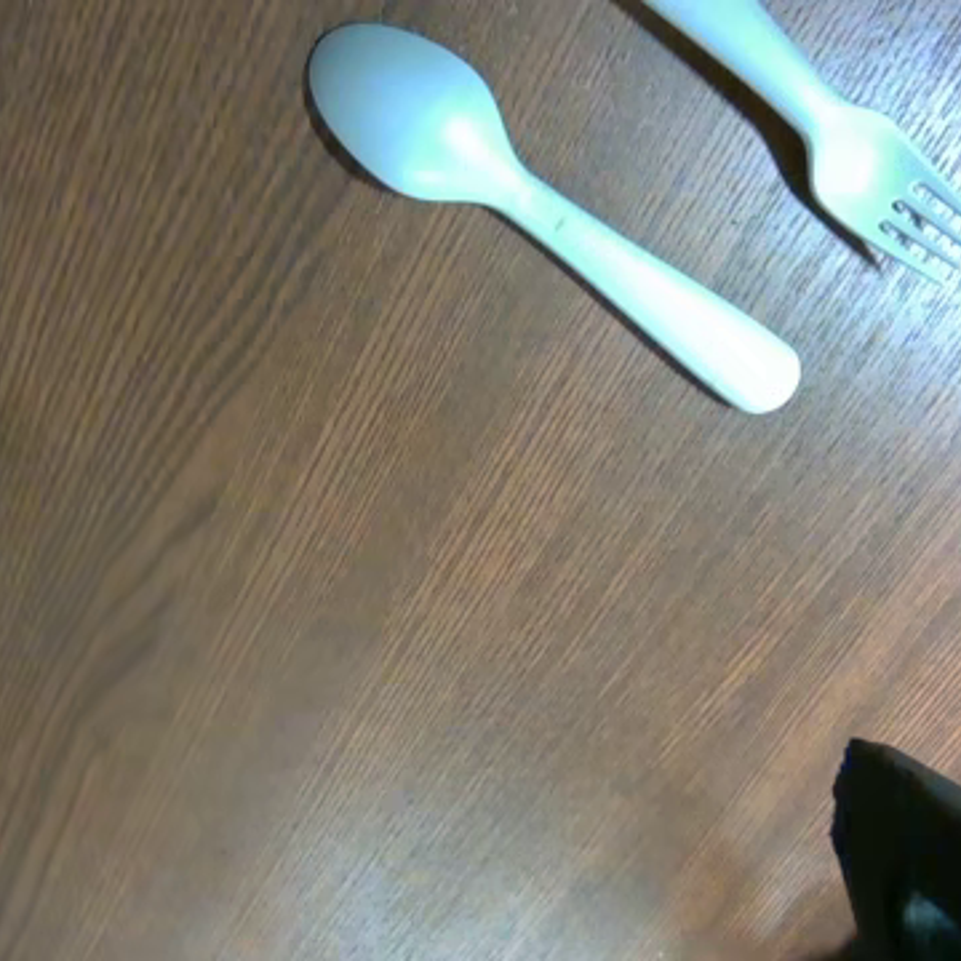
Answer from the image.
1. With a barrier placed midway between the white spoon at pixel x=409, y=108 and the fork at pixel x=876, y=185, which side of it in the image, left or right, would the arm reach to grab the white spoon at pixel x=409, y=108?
left
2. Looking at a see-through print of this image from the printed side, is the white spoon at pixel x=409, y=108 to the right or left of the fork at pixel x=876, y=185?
left
